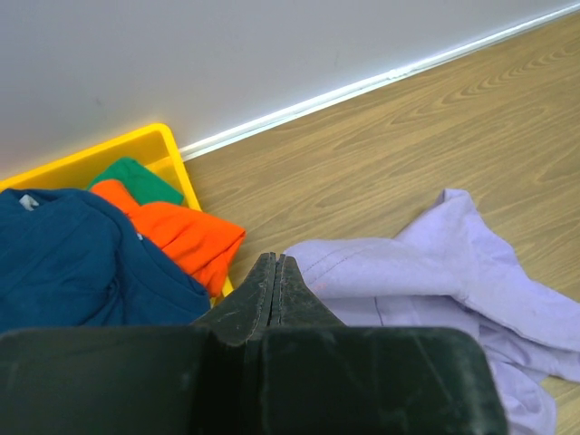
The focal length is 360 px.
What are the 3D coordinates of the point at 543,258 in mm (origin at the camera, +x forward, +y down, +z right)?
(462, 48, 330)

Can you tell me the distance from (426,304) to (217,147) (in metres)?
0.354

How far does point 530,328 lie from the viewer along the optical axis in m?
0.389

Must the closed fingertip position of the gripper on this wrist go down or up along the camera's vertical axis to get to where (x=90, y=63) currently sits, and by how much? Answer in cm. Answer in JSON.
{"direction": "up", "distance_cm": 17.4}

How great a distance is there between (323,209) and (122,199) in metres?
0.248

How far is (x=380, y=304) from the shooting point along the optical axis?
0.405 m

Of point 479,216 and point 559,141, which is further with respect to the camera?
point 559,141

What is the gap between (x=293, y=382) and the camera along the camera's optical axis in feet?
0.099

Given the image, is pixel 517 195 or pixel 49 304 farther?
pixel 517 195

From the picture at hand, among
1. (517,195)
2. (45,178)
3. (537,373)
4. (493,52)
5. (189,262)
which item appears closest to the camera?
(189,262)

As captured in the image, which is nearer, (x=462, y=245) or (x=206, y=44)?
(x=206, y=44)

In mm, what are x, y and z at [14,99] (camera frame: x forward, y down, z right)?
(348, -122, -276)

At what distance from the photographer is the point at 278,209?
1.587 feet

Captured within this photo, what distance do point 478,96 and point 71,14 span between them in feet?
1.770

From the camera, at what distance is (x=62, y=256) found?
29.7 cm

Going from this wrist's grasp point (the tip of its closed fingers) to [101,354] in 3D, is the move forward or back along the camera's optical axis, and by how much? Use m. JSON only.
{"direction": "back", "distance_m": 0.118}

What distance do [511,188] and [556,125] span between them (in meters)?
0.138

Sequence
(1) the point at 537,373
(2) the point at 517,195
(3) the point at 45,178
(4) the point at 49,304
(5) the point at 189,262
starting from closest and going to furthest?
(4) the point at 49,304, (5) the point at 189,262, (1) the point at 537,373, (3) the point at 45,178, (2) the point at 517,195

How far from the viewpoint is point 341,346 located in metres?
0.032

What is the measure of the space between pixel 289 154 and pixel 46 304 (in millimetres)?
341

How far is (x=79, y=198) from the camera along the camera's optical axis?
330 mm

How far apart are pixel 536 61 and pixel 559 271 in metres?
0.348

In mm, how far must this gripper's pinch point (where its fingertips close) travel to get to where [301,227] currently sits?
326

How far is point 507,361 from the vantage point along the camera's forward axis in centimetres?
40.0

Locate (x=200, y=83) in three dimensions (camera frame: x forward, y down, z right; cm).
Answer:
(43.1, -16.9, -11.2)

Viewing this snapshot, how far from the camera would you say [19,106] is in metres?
0.357

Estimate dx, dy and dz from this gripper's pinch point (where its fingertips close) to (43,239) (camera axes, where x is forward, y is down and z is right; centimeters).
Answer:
(14.4, -0.2, -20.3)
